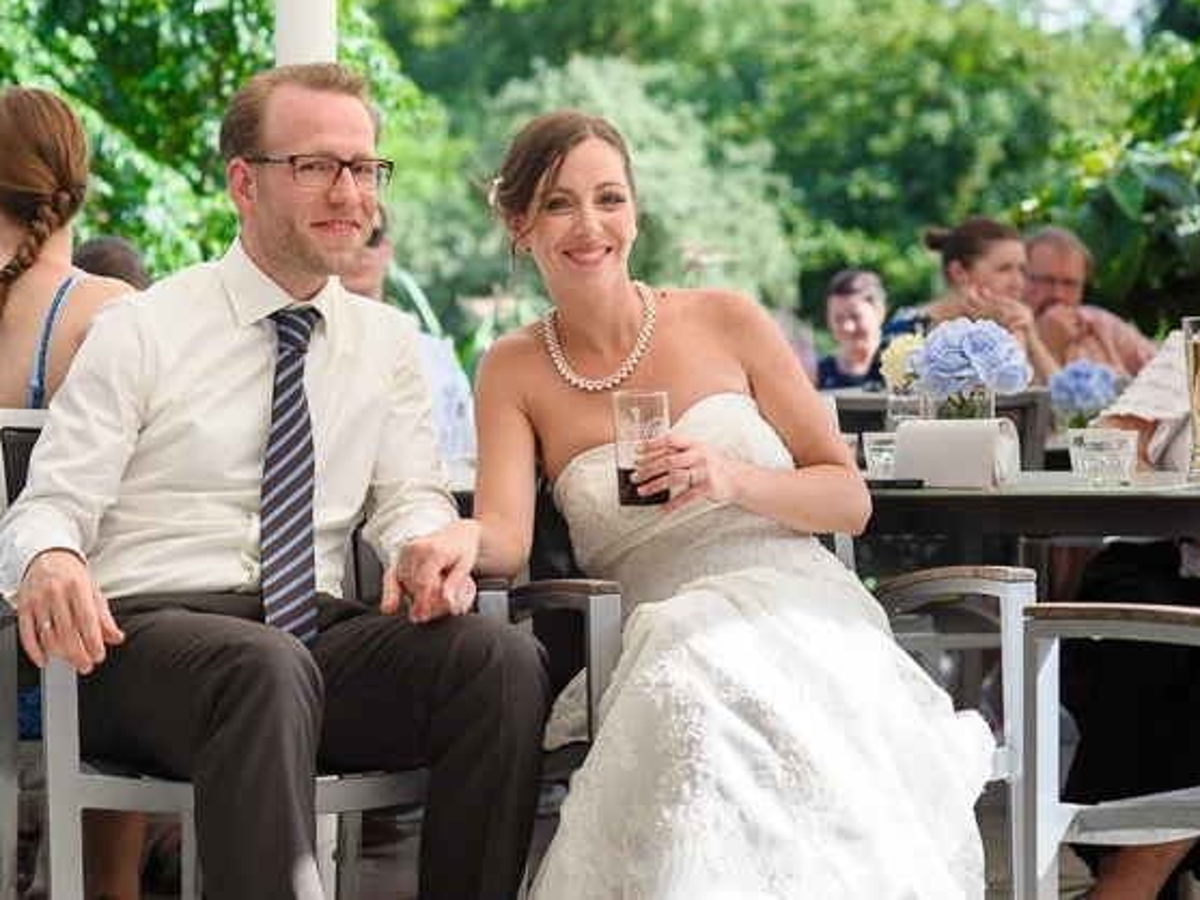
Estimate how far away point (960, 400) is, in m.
3.572
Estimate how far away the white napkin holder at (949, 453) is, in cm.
349.0
